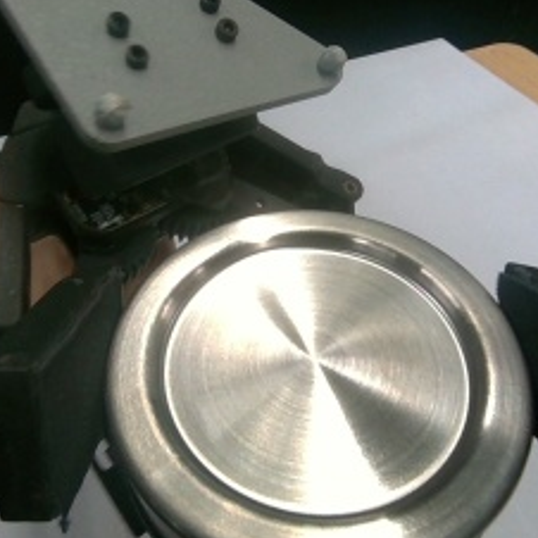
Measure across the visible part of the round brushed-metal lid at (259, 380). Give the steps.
Physical span ≈ 6.2 cm
Edge pixels: (108, 380), (527, 380)
Span in the image = 527 - 108 = 419 px
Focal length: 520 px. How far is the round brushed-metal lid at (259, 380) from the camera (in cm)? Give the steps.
Depth = focal length × physical span / span in the image = 520 × 6.2 / 419 = 7.7 cm
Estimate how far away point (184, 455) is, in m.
0.071
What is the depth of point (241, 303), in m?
0.085
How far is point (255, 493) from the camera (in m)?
0.068
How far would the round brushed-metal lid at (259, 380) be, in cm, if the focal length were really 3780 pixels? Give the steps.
Depth = focal length × physical span / span in the image = 3780 × 6.2 / 419 = 55.9 cm
